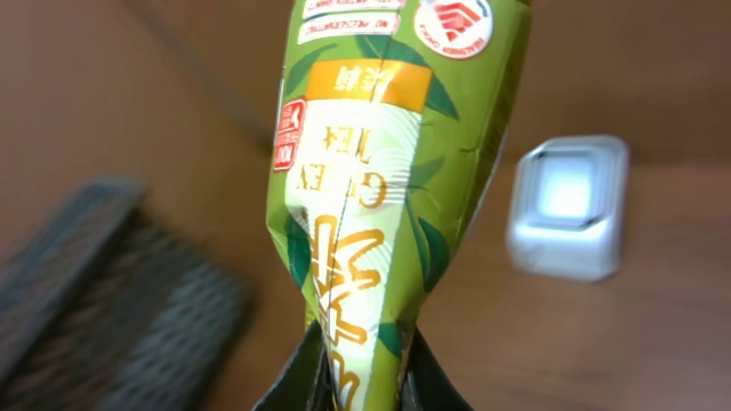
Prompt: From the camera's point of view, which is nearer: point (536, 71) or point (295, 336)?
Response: point (536, 71)

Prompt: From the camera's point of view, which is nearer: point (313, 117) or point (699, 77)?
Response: point (313, 117)

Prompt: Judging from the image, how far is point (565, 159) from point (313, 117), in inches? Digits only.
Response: 14.7

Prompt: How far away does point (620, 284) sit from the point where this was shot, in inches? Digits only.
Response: 14.4

